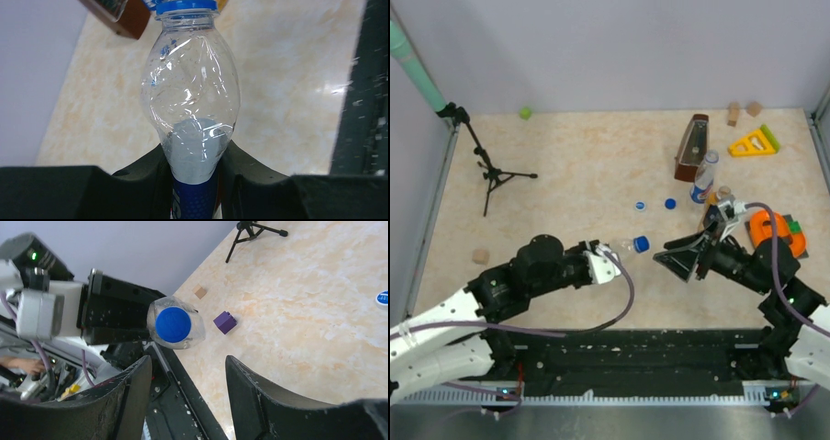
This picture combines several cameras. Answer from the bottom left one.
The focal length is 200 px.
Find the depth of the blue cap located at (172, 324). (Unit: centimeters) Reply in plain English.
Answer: Seen from the camera, the blue cap located at (172, 324) lies at a depth of 16 centimeters.
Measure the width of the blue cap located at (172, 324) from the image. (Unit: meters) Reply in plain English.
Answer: In reality, the blue cap located at (172, 324) is 0.03 meters wide.
